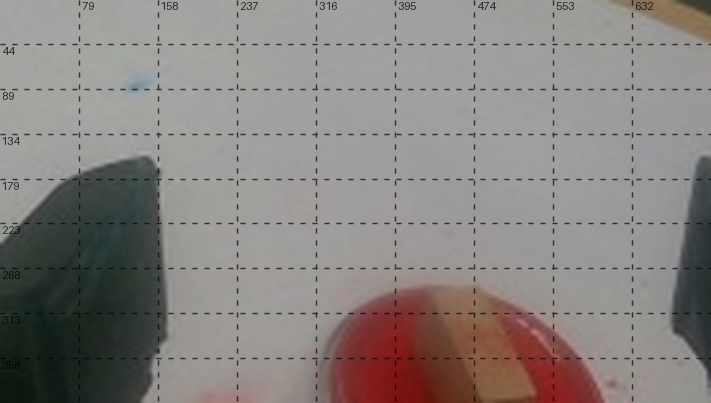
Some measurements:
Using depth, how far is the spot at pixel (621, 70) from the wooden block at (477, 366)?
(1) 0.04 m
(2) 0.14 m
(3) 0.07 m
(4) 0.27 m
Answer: 4
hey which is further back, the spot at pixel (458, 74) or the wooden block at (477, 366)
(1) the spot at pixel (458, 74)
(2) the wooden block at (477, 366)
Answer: 1
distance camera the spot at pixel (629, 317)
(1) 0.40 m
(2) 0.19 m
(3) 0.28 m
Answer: 3
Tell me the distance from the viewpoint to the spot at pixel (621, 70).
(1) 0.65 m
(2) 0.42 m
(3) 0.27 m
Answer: 2
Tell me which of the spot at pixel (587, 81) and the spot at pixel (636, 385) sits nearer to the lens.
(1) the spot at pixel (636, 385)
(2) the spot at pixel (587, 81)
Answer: 1
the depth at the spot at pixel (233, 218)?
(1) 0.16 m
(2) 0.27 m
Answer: 2
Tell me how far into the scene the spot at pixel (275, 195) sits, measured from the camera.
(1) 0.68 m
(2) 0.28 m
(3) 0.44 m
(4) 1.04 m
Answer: 2
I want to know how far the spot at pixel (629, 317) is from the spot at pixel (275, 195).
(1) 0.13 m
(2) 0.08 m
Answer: 1
